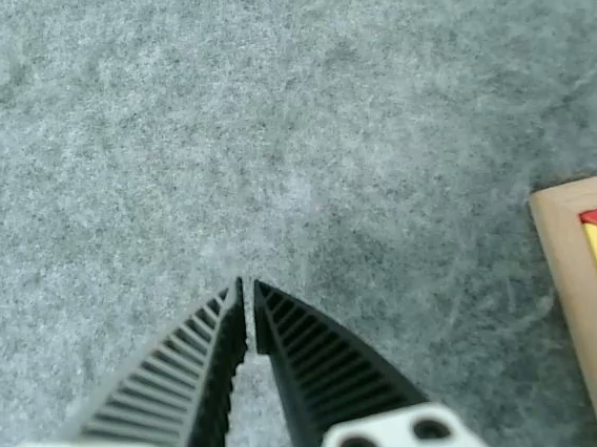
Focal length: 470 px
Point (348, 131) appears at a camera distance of sixteen centimetres.
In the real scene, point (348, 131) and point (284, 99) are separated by three centimetres, point to point.
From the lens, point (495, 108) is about fifteen centimetres away.
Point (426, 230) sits fifteen centimetres from the camera.
